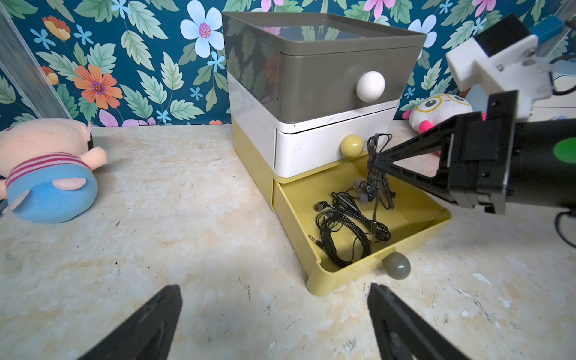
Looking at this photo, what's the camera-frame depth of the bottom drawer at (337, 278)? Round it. Around 20 cm
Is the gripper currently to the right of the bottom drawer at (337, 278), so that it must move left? No
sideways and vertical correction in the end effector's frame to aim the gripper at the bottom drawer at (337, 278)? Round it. 6 cm right; 9 cm down
